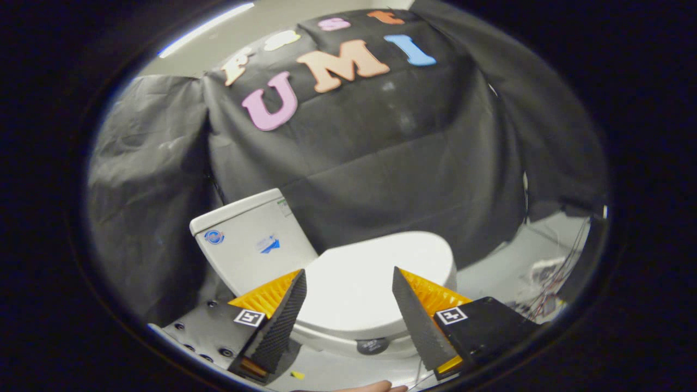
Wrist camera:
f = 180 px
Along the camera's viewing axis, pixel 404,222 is 0.721 m out.
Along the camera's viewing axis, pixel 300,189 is 0.739 m out.
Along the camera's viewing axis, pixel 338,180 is 0.711 m out.
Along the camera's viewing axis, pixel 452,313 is 0.065 m out.
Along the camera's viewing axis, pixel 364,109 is 0.620 m out.
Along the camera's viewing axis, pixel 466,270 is 0.603 m out.
